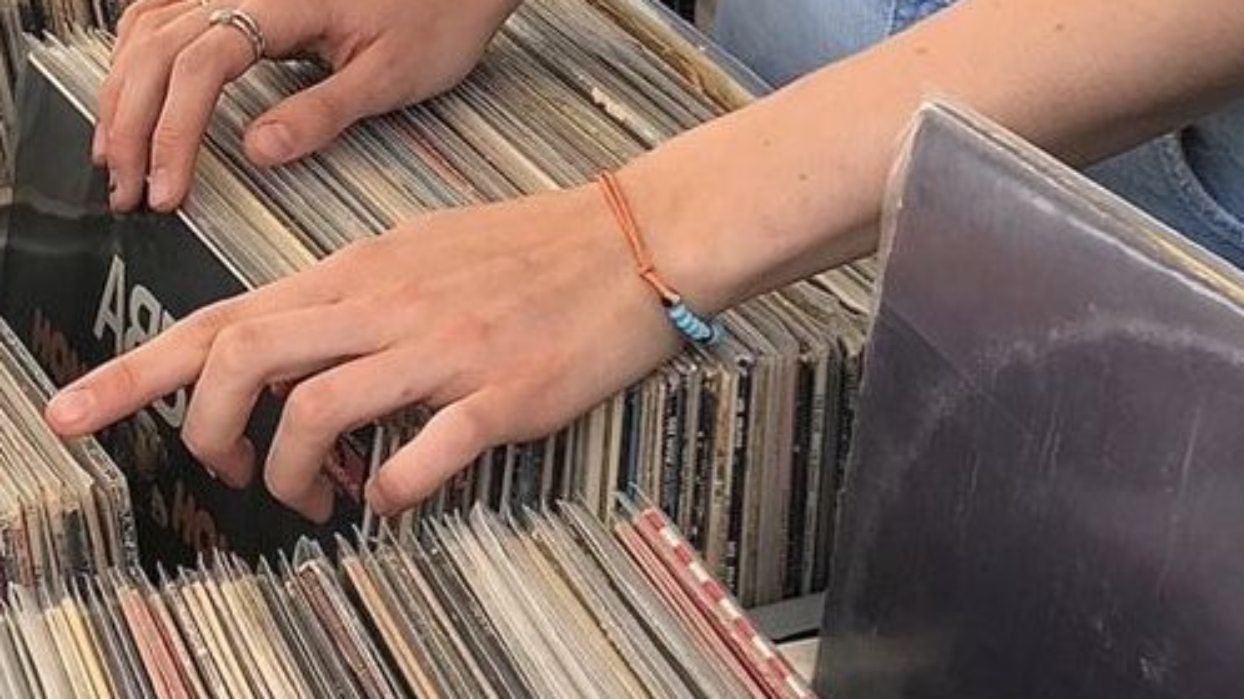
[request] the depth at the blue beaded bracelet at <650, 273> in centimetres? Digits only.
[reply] 103.4
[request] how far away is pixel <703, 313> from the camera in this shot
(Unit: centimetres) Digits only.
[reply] 104.2
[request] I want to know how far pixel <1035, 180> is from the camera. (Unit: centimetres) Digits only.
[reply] 87.7
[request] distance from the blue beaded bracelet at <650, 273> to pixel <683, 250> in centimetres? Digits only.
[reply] 1.3
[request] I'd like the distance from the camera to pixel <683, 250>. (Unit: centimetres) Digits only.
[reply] 104.0
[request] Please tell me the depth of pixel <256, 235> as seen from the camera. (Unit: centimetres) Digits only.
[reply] 109.7
